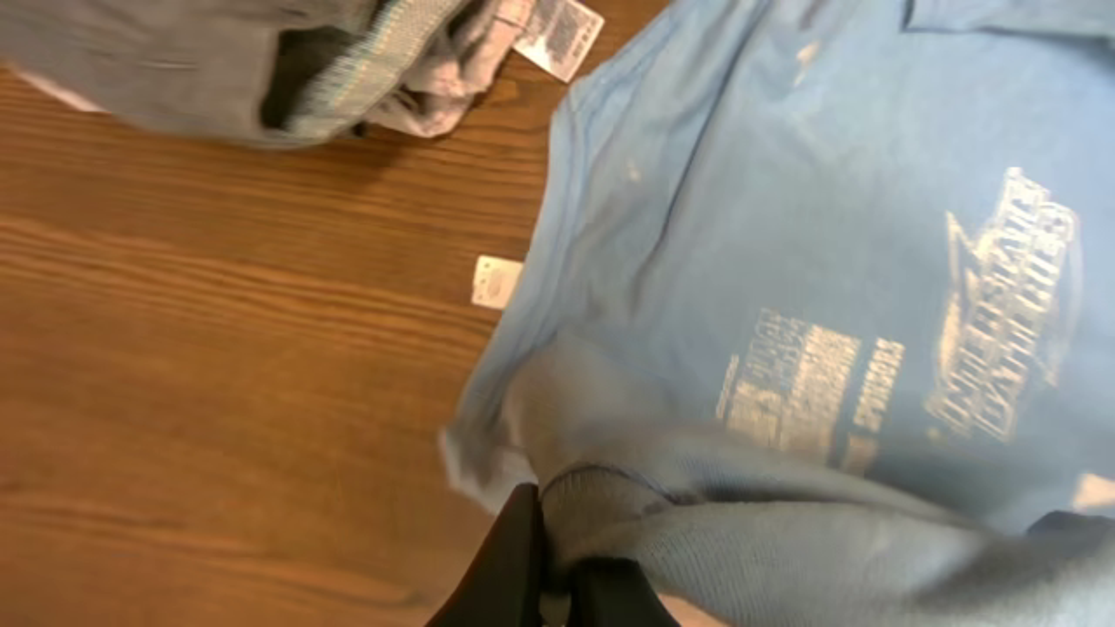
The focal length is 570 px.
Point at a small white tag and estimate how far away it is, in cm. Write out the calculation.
Pixel: (497, 270)
Endpoints: (490, 308), (501, 258)
Apparent span = √((501 − 490)² + (308 − 258)²) = 51 px
Real span ≈ 2.7 cm
Depth = focal length × real span / apparent span = 570 × 2.7 / 51 = 30.2 cm
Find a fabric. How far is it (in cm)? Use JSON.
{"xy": [826, 223], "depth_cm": 27.6}
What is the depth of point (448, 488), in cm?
31.0
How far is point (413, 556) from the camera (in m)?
0.314
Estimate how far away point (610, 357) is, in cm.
28.1
